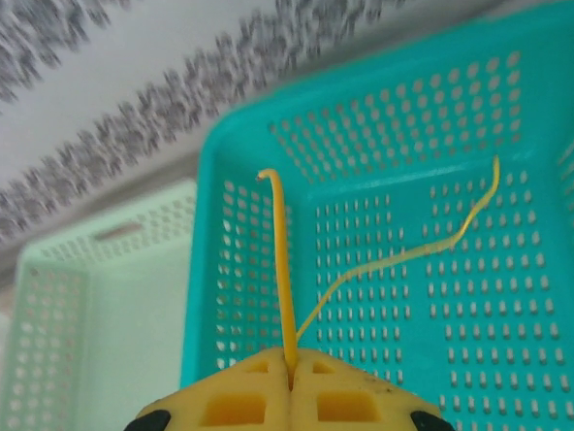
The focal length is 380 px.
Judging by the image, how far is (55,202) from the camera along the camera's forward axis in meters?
0.479

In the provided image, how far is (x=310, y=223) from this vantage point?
338 millimetres

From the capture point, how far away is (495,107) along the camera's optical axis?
24.8 centimetres

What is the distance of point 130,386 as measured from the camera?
15.30 inches

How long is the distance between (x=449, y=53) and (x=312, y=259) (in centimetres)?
18.4

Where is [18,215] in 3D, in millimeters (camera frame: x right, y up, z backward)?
(-344, -1, -488)

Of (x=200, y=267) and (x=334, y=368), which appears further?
(x=200, y=267)

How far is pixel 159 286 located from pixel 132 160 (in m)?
0.148

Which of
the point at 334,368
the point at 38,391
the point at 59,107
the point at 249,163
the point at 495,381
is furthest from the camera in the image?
the point at 38,391

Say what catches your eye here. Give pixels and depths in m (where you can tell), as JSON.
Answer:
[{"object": "teal plastic basket", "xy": [367, 133], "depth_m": 0.279}, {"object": "thin yellow wire", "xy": [282, 280]}]

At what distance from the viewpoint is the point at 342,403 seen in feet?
0.232

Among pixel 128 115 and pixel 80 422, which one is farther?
pixel 80 422

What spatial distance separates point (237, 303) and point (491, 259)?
0.595 ft

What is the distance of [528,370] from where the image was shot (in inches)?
9.19

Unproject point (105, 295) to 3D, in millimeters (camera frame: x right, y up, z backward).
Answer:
(-215, -95, -449)

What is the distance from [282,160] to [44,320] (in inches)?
12.62

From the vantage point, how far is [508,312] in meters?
0.248

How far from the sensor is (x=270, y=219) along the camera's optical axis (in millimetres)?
322
